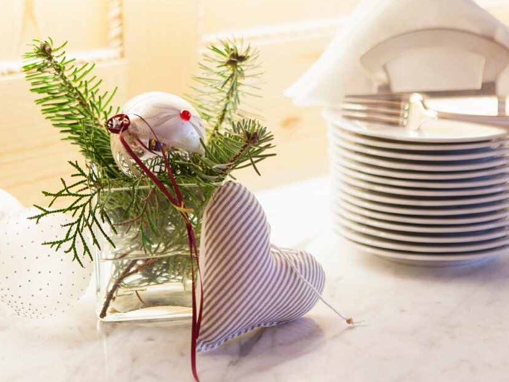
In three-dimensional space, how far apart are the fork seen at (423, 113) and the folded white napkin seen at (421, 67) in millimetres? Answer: ~47 millimetres
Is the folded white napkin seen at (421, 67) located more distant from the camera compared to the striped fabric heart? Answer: yes
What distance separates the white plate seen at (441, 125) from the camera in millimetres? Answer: ~924 millimetres
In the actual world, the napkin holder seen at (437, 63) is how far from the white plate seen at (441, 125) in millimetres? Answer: ~51 millimetres
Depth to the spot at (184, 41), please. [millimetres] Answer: ~1010 millimetres
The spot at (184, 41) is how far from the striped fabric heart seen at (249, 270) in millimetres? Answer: ~305 millimetres
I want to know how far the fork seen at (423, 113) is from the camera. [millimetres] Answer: ~907 millimetres
